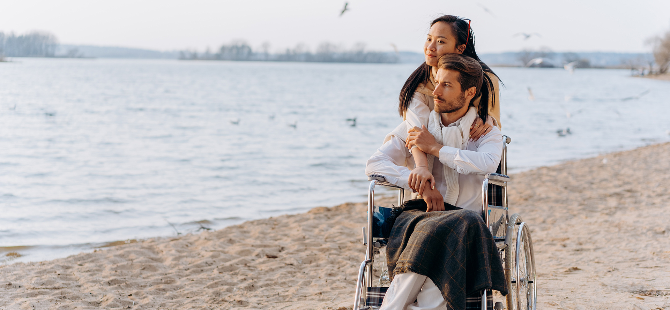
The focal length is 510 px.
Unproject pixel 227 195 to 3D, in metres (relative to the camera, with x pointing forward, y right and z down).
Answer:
(7.82, -1.65, 0.62)

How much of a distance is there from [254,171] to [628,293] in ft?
24.4

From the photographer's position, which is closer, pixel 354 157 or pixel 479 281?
pixel 479 281

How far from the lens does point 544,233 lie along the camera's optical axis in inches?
207

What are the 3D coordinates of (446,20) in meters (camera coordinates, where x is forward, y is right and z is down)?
(2.52, 0.55, -0.66)

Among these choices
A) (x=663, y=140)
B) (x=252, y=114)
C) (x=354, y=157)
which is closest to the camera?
(x=354, y=157)

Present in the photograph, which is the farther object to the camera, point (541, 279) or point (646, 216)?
point (646, 216)

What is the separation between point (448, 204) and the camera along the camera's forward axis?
2367 millimetres

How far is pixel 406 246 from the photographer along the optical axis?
2.14 meters

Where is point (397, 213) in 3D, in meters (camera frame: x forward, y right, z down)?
(2.31, 0.28, 0.26)

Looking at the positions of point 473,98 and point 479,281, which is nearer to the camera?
point 479,281

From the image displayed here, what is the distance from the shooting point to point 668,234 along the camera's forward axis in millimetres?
4695

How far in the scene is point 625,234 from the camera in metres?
4.89

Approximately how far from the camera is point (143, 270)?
4.12m

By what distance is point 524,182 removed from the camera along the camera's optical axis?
27.2 ft

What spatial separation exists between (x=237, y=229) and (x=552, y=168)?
6.66 meters

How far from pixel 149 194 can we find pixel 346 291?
4.94 metres

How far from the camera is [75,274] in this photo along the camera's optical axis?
4.00 metres

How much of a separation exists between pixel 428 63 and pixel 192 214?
15.9 feet

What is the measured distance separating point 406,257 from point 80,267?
324cm

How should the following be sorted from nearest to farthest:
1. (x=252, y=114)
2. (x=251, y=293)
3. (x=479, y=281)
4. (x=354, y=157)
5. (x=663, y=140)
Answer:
(x=479, y=281)
(x=251, y=293)
(x=354, y=157)
(x=663, y=140)
(x=252, y=114)

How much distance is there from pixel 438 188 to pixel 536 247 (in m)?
2.78

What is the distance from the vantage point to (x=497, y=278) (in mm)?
2088
